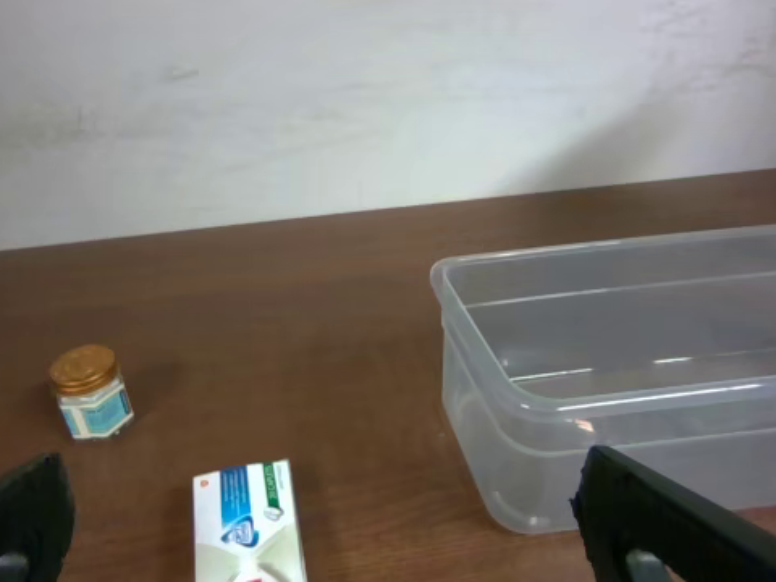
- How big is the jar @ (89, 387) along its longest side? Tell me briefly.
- 2.4 inches end to end.
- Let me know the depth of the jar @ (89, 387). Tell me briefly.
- It's 12.5 inches away.
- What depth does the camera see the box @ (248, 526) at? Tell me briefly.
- Approximately 9.8 inches.
